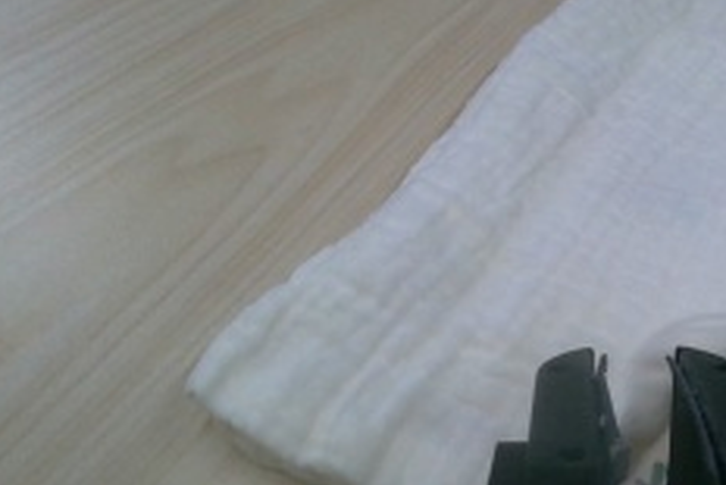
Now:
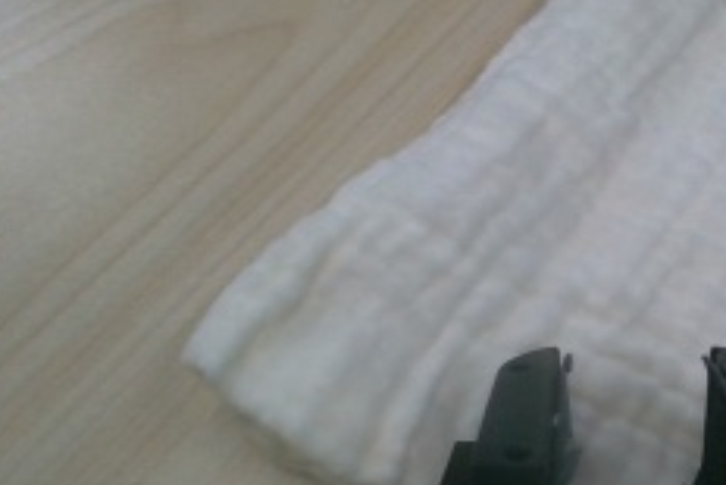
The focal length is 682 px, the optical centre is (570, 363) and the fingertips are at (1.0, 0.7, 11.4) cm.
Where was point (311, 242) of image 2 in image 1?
[273, 304]
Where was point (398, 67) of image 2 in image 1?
[343, 176]
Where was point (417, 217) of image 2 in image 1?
[349, 283]
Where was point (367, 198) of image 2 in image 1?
[314, 272]
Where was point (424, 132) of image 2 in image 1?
[360, 224]
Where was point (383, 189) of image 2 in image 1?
[326, 265]
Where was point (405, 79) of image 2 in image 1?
[348, 185]
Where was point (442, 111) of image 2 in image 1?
[375, 207]
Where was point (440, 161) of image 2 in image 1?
[367, 244]
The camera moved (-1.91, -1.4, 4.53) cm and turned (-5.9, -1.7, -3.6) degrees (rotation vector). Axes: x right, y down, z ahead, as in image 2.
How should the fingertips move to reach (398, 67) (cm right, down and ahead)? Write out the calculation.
In image 1: (343, 176)
Lens distortion: small
Corrected for the turn = (343, 176) rotated by (5.9, 1.7, 3.6) degrees = (372, 86)
Parallax in x = 372 - 398 = -26 px
Pixels from centre = 372 - 570 = -198 px
Depth = (focal length × move right - pixels from centre × move ahead) / parallax = (682 × (-1.91) - (-198) × 4.53) / (-26) = (-1302.62 - (-896.94)) / (-26) = -405.68 / (-26) = 15.6 cm
Right of the camera = (x - centre x) × depth / focal length = (398 - 570) × 15.6 / 682 = -3.9 cm
Down from the camera = (y - centre y) × depth / focal length = (67 - 363) × 15.6 / 682 = -6.8 cm
Offset = (right, down, depth) - fingertips = (-3.9, -6.8, 15.6) - (1.0, 0.7, 11.4) = (-4.9, -7.5, 4.2) cm
Would closing now pinch that exact spot? no
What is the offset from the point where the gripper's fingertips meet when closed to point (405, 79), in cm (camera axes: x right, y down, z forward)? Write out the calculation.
In image 1: (348, 185)
Lens distortion: small
Corrected for the turn = (348, 185) rotated by (5.9, 1.7, 3.6) degrees = (377, 96)
Parallax in x = 377 - 405 = -28 px
Pixels from centre = 377 - 570 = -193 px
Depth = (focal length × move right - pixels from centre × move ahead) / parallax = (682 × (-1.91) - (-193) × 4.53) / (-28) = (-1302.62 - (-874.29)) / (-28) = -428.33 / (-28) = 15.3 cm
Right of the camera = (x - centre x) × depth / focal length = (405 - 570) × 15.3 / 682 = -3.7 cm
Down from the camera = (y - centre y) × depth / focal length = (79 - 363) × 15.3 / 682 = -6.4 cm
Offset = (right, down, depth) - fingertips = (-3.7, -6.4, 15.3) - (1.0, 0.7, 11.4) = (-4.7, -7.1, 3.9) cm
Would closing now pinch that exact spot? no
